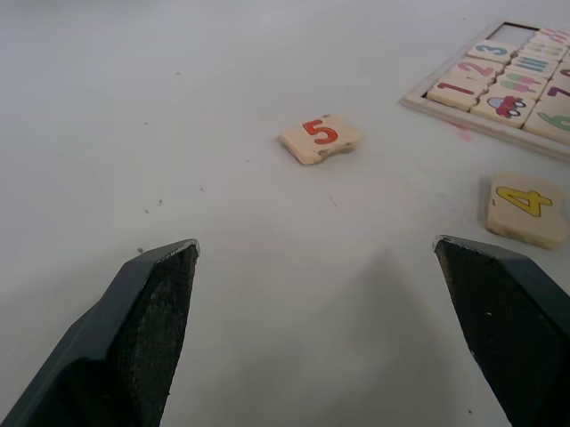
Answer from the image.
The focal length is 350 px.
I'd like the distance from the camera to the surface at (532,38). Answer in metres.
Looks like 0.271 metres.
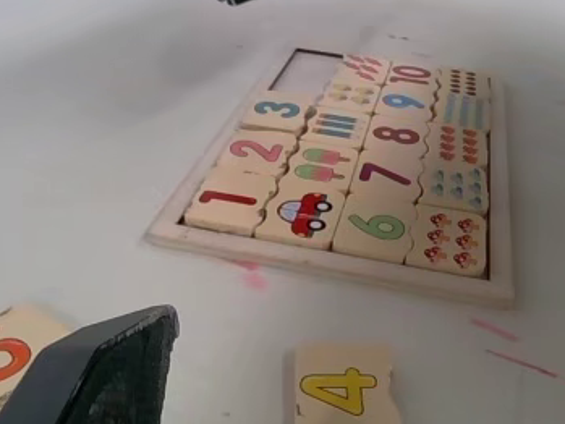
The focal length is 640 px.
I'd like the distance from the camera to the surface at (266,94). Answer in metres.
Looks like 0.316 metres.
